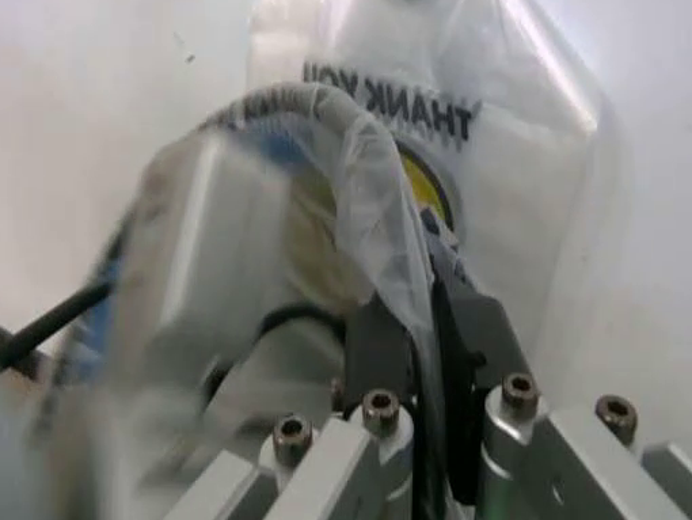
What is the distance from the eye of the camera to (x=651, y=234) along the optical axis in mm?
340

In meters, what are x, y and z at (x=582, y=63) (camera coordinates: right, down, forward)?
(0.183, -0.114, 0.333)

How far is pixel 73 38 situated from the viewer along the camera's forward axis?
21.38 inches

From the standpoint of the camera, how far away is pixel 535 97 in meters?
0.332

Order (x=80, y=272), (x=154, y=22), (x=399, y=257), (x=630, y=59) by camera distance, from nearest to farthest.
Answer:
(x=399, y=257) → (x=630, y=59) → (x=154, y=22) → (x=80, y=272)

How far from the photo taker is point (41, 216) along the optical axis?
0.647 metres

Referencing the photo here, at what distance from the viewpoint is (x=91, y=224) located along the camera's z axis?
605 mm

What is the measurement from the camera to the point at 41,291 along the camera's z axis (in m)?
0.691

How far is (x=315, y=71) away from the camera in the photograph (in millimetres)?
374

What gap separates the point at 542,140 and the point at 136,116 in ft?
1.465

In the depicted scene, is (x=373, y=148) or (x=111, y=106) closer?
(x=373, y=148)

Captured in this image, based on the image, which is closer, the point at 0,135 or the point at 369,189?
the point at 369,189

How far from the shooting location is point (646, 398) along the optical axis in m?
0.368

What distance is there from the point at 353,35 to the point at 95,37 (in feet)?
1.141

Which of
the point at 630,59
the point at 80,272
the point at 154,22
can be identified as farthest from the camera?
the point at 80,272

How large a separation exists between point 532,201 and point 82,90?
1.748 ft

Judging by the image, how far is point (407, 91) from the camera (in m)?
0.360

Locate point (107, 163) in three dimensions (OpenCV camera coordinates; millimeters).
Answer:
(-300, -91, 566)

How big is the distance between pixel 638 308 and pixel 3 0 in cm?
76.4

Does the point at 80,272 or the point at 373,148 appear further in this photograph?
the point at 80,272

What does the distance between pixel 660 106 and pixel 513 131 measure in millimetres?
107

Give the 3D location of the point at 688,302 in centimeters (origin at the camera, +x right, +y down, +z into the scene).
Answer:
(27.9, 2.5, 34.0)

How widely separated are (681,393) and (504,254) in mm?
178
